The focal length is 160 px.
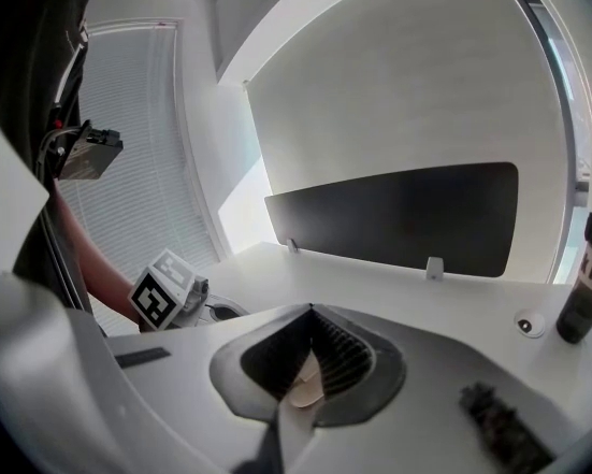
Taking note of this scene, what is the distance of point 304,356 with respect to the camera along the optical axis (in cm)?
10.0

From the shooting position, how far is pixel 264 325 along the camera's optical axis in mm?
84

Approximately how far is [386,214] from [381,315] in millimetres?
226

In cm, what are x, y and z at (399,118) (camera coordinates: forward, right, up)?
(36.5, 31.4, 36.4)

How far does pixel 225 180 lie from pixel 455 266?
3.360ft

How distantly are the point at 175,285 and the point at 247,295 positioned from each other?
350 millimetres

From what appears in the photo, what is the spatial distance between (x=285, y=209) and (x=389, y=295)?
18.55 inches

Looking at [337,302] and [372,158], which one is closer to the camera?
[337,302]

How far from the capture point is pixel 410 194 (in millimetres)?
284

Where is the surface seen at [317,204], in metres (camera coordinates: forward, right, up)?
(0.500, 0.067, 0.102)

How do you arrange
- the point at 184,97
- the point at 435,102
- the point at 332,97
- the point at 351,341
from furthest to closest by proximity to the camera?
1. the point at 184,97
2. the point at 332,97
3. the point at 435,102
4. the point at 351,341

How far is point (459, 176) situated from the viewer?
199mm

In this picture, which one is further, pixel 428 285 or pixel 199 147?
pixel 199 147

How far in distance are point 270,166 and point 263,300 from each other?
0.736m

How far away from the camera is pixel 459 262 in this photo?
0.829 ft

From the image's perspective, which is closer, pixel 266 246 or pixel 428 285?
pixel 428 285

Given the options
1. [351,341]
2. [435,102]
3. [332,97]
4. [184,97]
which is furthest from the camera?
[184,97]

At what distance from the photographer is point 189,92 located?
0.632 metres

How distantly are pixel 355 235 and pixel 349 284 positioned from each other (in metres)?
0.136

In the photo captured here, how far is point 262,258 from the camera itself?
0.742 m

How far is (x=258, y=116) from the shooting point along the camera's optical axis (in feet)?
2.622

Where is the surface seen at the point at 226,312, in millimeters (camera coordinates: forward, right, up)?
(247, -114, -122)

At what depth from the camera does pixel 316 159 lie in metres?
0.651
